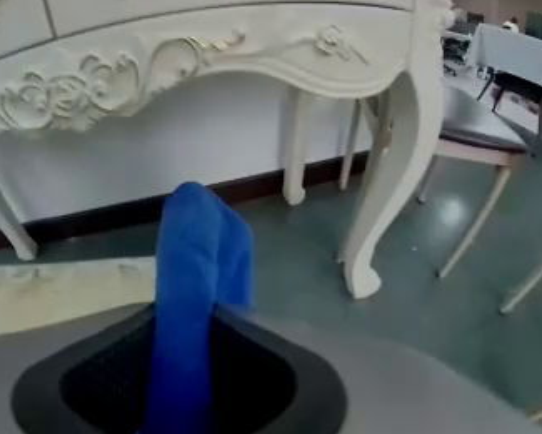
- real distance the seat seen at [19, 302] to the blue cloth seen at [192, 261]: 18 cm
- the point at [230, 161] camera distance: 79 cm
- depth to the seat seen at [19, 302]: 14 cm
